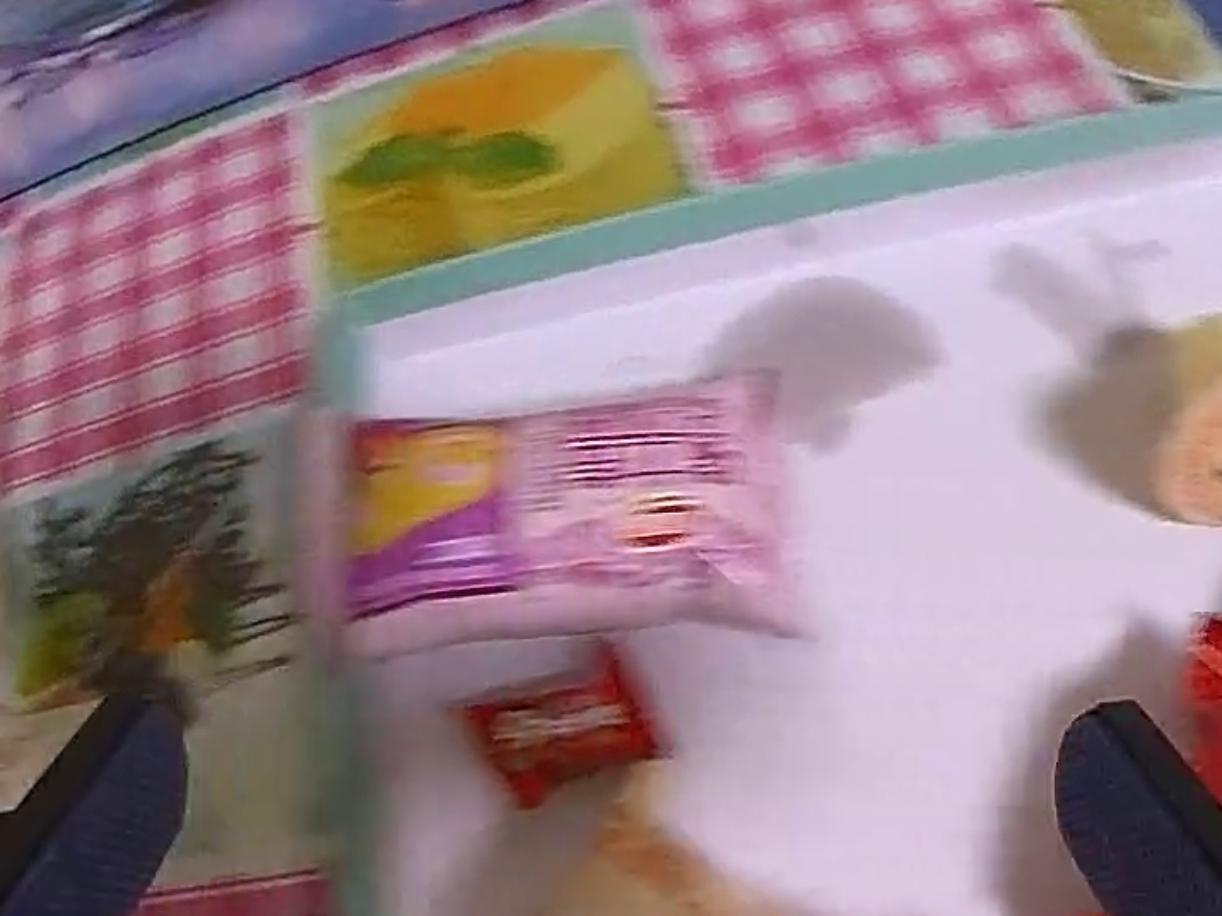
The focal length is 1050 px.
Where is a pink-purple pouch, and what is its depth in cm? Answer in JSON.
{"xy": [626, 513], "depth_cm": 19.9}
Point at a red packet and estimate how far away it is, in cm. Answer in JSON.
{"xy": [569, 728], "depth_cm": 20.0}
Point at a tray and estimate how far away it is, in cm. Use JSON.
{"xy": [957, 342], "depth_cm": 24.3}
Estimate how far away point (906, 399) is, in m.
0.24
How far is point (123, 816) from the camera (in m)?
0.09
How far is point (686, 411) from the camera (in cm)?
21.5
